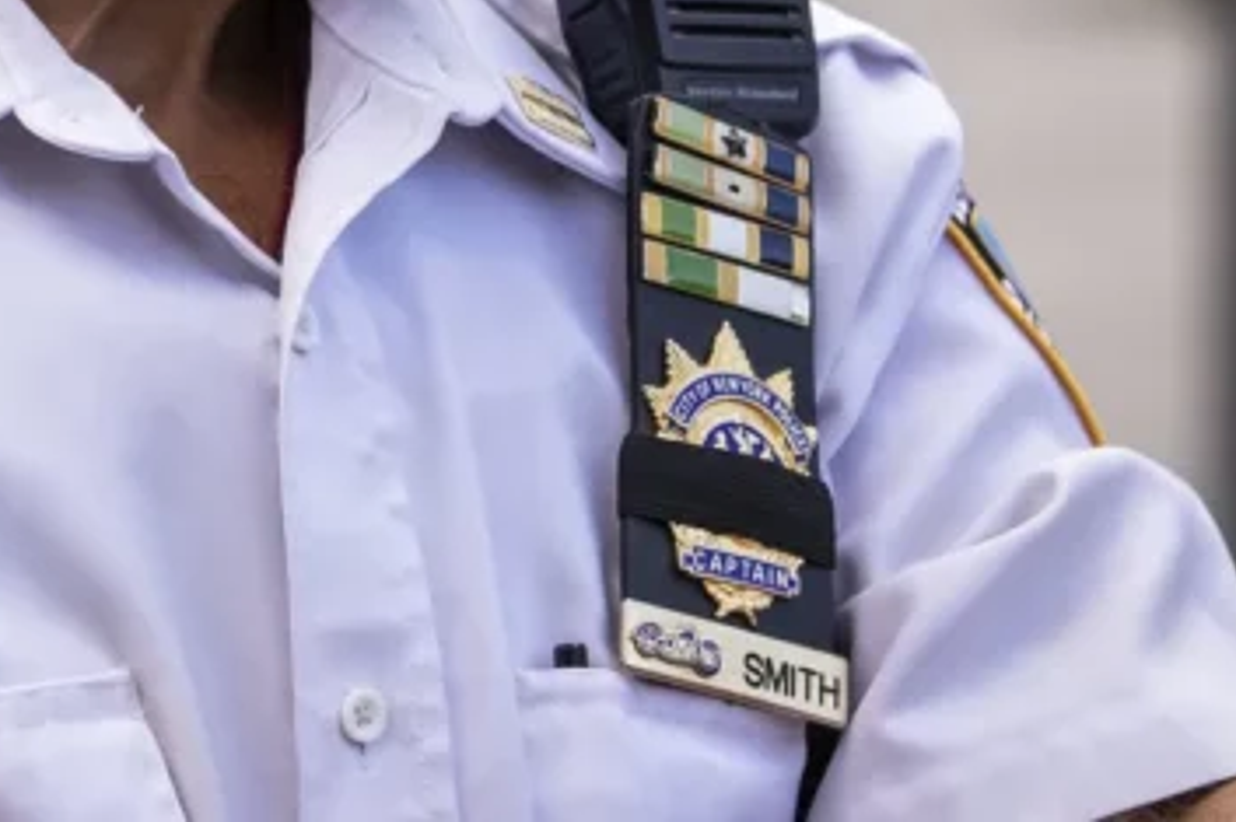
The estimated width of the gold badge is 3cm.
Lengthwise, the gold badge comes in at around 7cm.
The actual length of the gold nameplate near (x=733, y=662) is close to 5cm.
